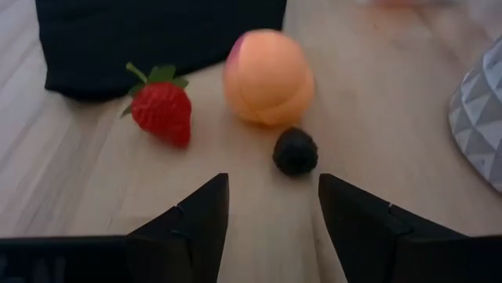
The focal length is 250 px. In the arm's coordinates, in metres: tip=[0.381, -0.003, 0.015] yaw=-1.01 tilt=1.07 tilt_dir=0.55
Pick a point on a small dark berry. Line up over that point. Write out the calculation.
Small dark berry: pixel (296, 152)
Where the gripper would land: (272, 209)
Gap right in the picture ≈ 0.011 m
Gap up in the picture ≈ 0.021 m
Picture right, in the arm's axes = (cos(yaw), sin(yaw)) = (cos(-1.01), sin(-1.01)) = (0.532, -0.847)
Picture up, in the arm's axes = (-sin(yaw), cos(yaw)) = (0.847, 0.532)
Move = gap right × picture right + gap up × picture up = 0.011 × (0.532, -0.847) + 0.021 × (0.847, 0.532) = (0.024, 0.002) m
Goal = tip + move = (0.381, -0.003) + (0.024, 0.002) = (0.405, -0.001) m
Length of the move = √(0.024² + 0.002²) = 0.024 m
Already lined up (within 0.02 m)? 0.024 ≥ 0.02, so no
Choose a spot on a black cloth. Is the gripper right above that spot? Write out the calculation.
Black cloth: pixel (157, 39)
Where the gripper would land: (272, 209)
Gap right in the picture ≈ -0.087 m
Gap up in the picture ≈ 0.140 m
Picture right, in the arm's axes = (cos(yaw), sin(yaw)) = (cos(-1.01), sin(-1.01)) = (0.532, -0.847)
Picture up, in the arm's axes = (-sin(yaw), cos(yaw)) = (0.847, 0.532)
Move = gap right × picture right + gap up × picture up = -0.087 × (0.532, -0.847) + 0.140 × (0.847, 0.532) = (0.072, 0.148) m
Goal = tip + move = (0.381, -0.003) + (0.072, 0.148) = (0.453, 0.145) m
Length of the move = √(0.072² + 0.148²) = 0.165 m
Lined up (within 0.02 m)? 0.165 ≥ 0.02, so no
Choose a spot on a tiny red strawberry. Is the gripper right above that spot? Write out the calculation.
Tiny red strawberry: pixel (161, 112)
Where the gripper would land: (272, 209)
Gap right in the picture ≈ -0.057 m
Gap up in the picture ≈ 0.041 m
Picture right, in the arm's axes = (cos(yaw), sin(yaw)) = (cos(-1.01), sin(-1.01)) = (0.532, -0.847)
Picture up, in the arm's axes = (-sin(yaw), cos(yaw)) = (0.847, 0.532)
Move = gap right × picture right + gap up × picture up = -0.057 × (0.532, -0.847) + 0.041 × (0.847, 0.532) = (0.004, 0.070) m
Goal = tip + move = (0.381, -0.003) + (0.004, 0.070) = (0.385, 0.067) m
Length of the move = √(0.004² + 0.070²) = 0.070 m
Lined up (within 0.02 m)? 0.070 ≥ 0.02, so no
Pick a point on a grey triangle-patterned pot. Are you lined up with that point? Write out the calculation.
Grey triangle-patterned pot: pixel (479, 118)
Where the gripper would land: (272, 209)
Gap right in the picture ≈ 0.107 m
Gap up in the picture ≈ 0.038 m
Picture right, in the arm's axes = (cos(yaw), sin(yaw)) = (cos(-1.01), sin(-1.01)) = (0.532, -0.847)
Picture up, in the arm's axes = (-sin(yaw), cos(yaw)) = (0.847, 0.532)
Move = gap right × picture right + gap up × picture up = 0.107 × (0.532, -0.847) + 0.038 × (0.847, 0.532) = (0.089, -0.070) m
Goal = tip + move = (0.381, -0.003) + (0.089, -0.070) = (0.470, -0.073) m
Length of the move = √(0.089² + (-0.070)²) = 0.113 m
Lined up (within 0.02 m)? 0.113 ≥ 0.02, so no
